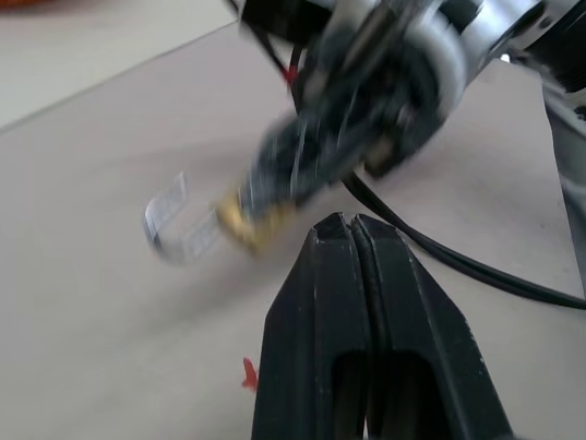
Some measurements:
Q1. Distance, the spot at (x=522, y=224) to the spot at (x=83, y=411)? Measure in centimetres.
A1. Straight line: 29.2 cm.

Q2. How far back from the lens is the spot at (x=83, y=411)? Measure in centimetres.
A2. It's 16.6 cm away.

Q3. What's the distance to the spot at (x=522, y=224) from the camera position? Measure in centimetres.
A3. About 30.9 cm.

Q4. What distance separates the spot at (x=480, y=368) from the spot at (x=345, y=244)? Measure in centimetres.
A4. Looks like 3.0 cm.

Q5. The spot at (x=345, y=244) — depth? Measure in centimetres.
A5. Its depth is about 7.9 cm.

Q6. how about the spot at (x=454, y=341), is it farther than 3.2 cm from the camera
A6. yes

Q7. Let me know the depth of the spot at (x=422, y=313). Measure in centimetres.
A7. Maybe 6.5 cm.

